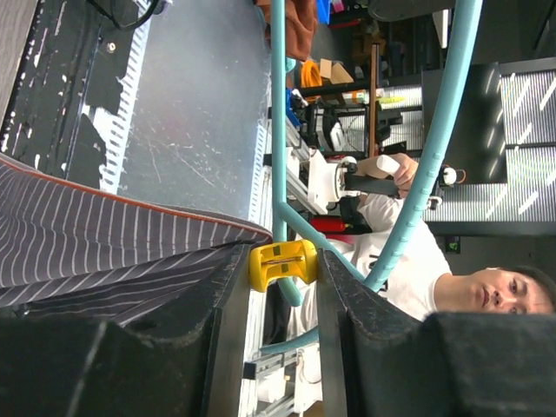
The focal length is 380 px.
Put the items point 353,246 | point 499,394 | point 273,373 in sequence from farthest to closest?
point 353,246 → point 273,373 → point 499,394

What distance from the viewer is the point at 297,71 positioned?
3.73m

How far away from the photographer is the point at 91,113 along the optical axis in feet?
1.30

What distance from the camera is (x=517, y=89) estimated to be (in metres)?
3.74

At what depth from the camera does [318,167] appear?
1.06 m

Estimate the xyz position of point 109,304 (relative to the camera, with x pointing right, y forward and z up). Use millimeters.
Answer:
(-83, 185, -47)

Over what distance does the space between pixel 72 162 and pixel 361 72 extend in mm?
5868

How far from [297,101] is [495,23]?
11.106ft

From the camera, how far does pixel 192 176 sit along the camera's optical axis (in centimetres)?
56.6

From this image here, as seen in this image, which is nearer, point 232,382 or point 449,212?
point 232,382

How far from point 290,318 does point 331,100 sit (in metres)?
3.59

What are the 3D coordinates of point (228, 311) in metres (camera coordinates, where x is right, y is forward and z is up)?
(-0.012, 0.094, -0.026)

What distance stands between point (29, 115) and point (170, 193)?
205 millimetres

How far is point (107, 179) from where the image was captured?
41.3 cm

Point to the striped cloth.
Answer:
(48, 234)

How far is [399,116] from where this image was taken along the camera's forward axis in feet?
9.84

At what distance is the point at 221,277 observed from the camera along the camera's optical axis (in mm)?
106

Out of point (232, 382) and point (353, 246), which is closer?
point (232, 382)
